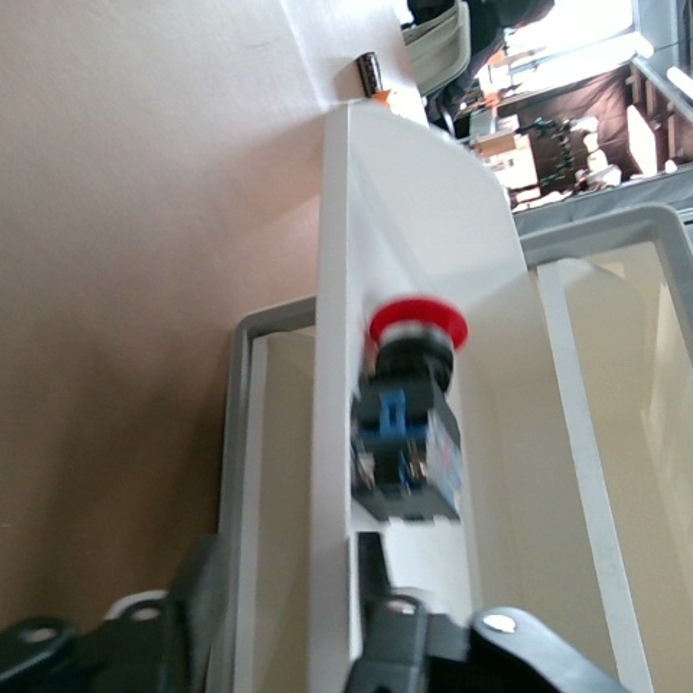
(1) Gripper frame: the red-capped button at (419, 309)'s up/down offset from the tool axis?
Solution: 7.4 centimeters up
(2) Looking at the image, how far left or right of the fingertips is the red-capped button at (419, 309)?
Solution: 4.6 centimeters to the right
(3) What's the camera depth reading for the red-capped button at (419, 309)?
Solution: 21.8 centimeters
